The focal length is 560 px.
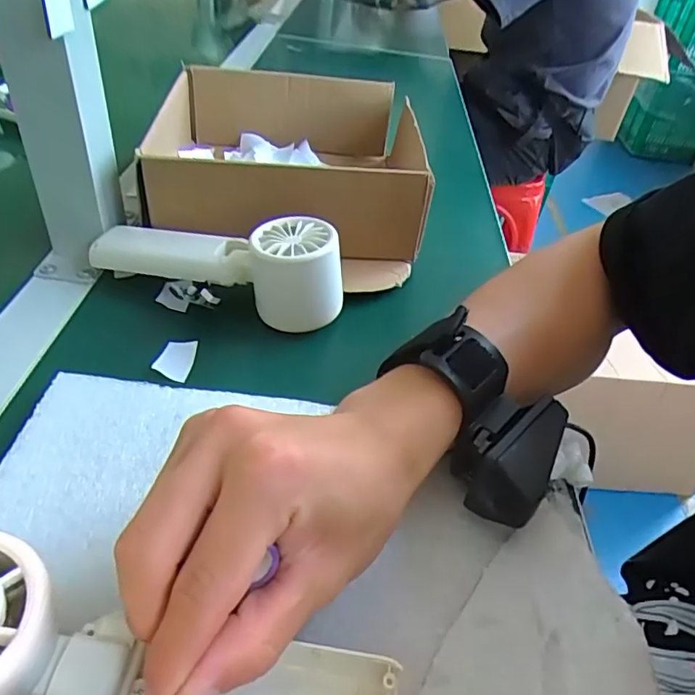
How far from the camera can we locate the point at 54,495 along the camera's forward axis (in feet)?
0.805

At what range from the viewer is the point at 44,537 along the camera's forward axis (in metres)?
0.231

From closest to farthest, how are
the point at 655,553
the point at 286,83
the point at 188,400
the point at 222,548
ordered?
the point at 222,548
the point at 188,400
the point at 655,553
the point at 286,83

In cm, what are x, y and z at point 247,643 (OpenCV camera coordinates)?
(-2.9, 8.7, 16.3)

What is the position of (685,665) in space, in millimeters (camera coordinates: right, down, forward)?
(172, 162, 284)

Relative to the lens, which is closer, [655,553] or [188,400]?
[188,400]

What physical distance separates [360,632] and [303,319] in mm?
187

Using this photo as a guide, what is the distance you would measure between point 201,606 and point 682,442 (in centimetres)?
125.6

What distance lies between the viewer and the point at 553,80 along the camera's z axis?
1.134 m

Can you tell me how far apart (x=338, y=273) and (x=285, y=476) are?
7.66 inches

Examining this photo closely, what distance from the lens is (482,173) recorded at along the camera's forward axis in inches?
22.87

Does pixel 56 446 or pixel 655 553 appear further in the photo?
pixel 655 553

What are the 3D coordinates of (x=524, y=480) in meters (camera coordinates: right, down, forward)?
(0.076, 0.057, 0.238)

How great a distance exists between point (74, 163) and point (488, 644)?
1.160 ft

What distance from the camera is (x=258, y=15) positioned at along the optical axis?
1113 mm

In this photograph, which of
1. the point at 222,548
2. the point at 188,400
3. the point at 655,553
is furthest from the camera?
the point at 655,553

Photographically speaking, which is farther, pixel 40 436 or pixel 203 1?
pixel 203 1

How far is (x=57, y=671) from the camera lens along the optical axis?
168 mm

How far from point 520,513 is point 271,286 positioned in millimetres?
188

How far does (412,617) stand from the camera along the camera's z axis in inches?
8.78

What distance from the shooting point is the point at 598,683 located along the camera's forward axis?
0.209 meters

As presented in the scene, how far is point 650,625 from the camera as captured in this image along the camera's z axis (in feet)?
1.002

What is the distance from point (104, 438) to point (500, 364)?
19.2 cm
